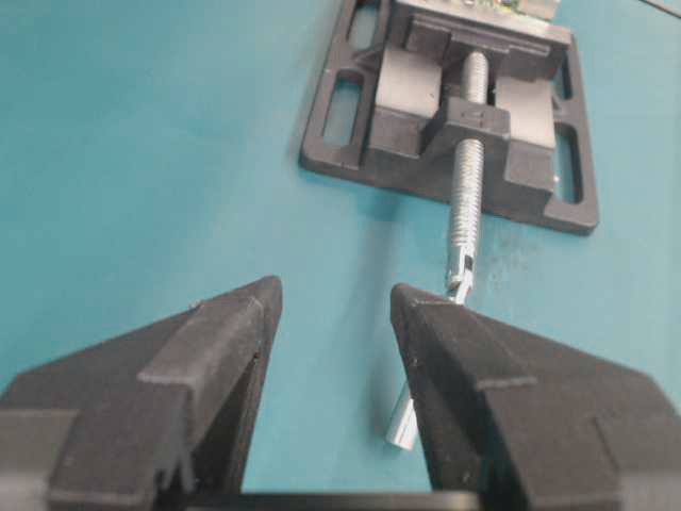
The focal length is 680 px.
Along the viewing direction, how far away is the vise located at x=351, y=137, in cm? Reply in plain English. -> Looking through the camera, the vise located at x=351, y=137 is about 38.0 centimetres away.
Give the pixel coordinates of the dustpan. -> I don't see the dustpan anywhere in the frame.
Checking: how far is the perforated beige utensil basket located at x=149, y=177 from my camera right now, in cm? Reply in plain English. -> I'd need a view that shows the perforated beige utensil basket, and this one doesn't.
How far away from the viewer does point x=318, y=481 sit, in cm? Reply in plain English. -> Point x=318, y=481 has a depth from the camera of 26.8 centimetres.
